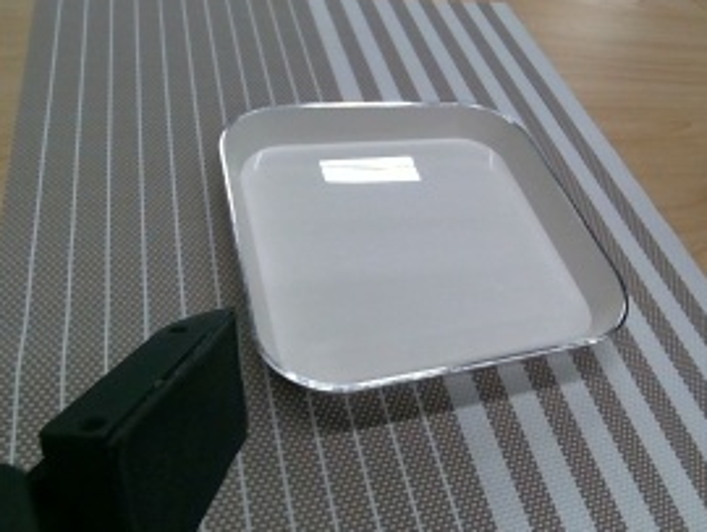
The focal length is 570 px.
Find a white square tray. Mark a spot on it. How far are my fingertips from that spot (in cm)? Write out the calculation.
Where the fingertips would meet: pixel (478, 342), depth ≈ 11.4 cm
White square tray: pixel (412, 250), depth ≈ 25.0 cm
Ahead = object depth - fingertip depth = 25.0 - 11.4 = 13.6 cm
Right of the fingertips ≈ -1.7 cm
Down from the fingertips ≈ -3.1 cm
Total distance = √(ahead² + right² + down²) = √(13.6² + (-1.7)² + (-3.1)²) = 14.1 cm
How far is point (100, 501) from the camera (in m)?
0.062
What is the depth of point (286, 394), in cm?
19.7
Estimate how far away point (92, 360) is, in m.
0.189
